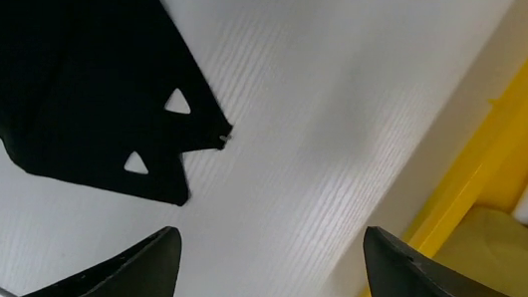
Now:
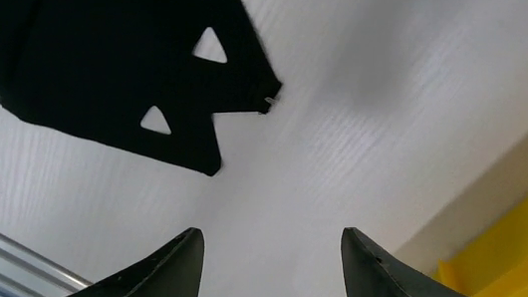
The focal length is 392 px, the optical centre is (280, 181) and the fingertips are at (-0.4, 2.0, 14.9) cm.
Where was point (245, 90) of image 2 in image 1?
[204, 132]
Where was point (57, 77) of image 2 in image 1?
[60, 134]
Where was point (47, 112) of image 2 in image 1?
[50, 162]
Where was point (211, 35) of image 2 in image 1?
[178, 93]
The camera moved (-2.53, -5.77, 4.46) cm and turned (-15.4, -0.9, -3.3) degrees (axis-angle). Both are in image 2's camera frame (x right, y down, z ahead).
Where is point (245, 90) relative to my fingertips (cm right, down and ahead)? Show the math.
Match in image 1: (204, 132)
Lens distortion: small
With the camera's turn undone = (204, 132) rotated by (15.4, 0.9, 3.3) degrees = (211, 14)
Shift in y = 14 − 90 = -76 px
Pixels from centre = 14 − 181 = -167 px
Depth = (focal length × move down − pixels from centre × move ahead) / shift = (392 × (-5.77) − (-167) × 4.46) / (-76) = (-2261.84 − (-744.82)) / (-76) = -1517.02 / (-76) = 20.0 cm
Right of the camera = (x − centre x) × depth / focal length = (245 − 280) × 20.0 / 392 = -1.8 cm
Down from the camera = (y − centre y) × depth / focal length = (90 − 181) × 20.0 / 392 = -4.6 cm
Offset = (right, down, depth) − fingertips = (-1.8, -4.6, 20.0) − (-0.4, 2.0, 14.9) = (-1.4, -6.6, 5.1) cm
Would closing now pinch that exact spot? no
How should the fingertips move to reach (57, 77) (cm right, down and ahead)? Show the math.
Match in image 1: (60, 134)
Lens distortion: small
With the camera's turn undone = (60, 134) rotated by (15.4, 0.9, 3.3) degrees = (58, 8)
Shift in y = 8 − 77 = -69 px
Pixels from centre = 8 − 181 = -173 px
Depth = (focal length × move down − pixels from centre × move ahead) / shift = (392 × (-5.77) − (-173) × 4.46) / (-69) = (-2261.84 − (-771.58)) / (-69) = -1490.26 / (-69) = 21.6 cm
Right of the camera ≈ -12.5 cm
Down from the camera ≈ -5.8 cm
Offset = (right, down, depth) − fingertips = (-12.5, -5.8, 21.6) − (-0.4, 2.0, 14.9) = (-12.1, -7.8, 6.7) cm
Would closing now pinch that exact spot? no
